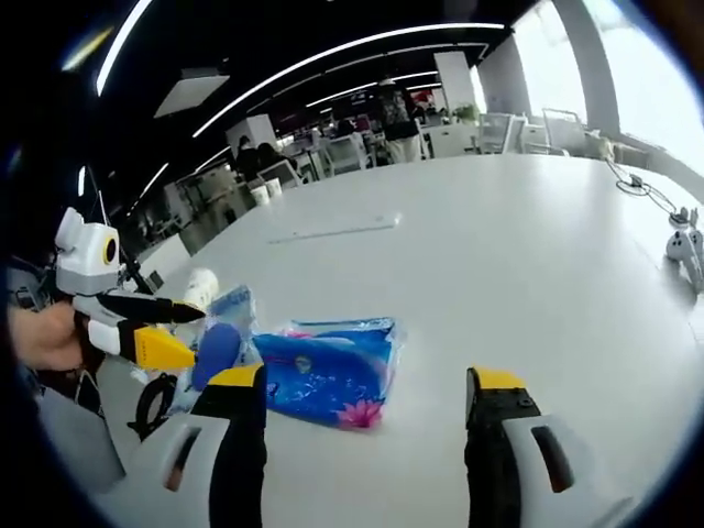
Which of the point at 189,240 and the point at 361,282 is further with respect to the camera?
the point at 189,240

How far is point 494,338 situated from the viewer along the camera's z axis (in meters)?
0.177

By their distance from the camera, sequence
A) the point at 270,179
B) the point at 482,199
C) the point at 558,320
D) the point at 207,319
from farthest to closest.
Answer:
the point at 270,179 > the point at 482,199 > the point at 207,319 > the point at 558,320

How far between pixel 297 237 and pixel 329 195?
0.295 meters

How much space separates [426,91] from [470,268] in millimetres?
5881

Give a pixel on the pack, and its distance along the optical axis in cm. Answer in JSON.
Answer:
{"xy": [331, 369], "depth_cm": 18.2}

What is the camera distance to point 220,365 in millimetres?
218

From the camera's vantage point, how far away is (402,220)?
1.377ft

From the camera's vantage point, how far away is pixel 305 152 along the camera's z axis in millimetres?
3200

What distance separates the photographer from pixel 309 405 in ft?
0.531

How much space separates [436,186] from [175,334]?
0.660 meters

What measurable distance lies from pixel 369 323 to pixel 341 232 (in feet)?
0.844

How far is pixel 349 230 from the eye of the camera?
0.443 m

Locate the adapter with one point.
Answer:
(684,242)

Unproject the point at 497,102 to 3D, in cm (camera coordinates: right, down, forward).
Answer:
(306.5, -376.5, 359.7)

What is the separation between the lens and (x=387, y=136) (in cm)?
235.2

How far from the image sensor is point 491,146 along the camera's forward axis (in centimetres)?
231.8

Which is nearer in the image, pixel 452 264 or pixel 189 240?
pixel 452 264

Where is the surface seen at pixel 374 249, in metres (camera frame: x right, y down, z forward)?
(0.018, -0.030, 0.361)
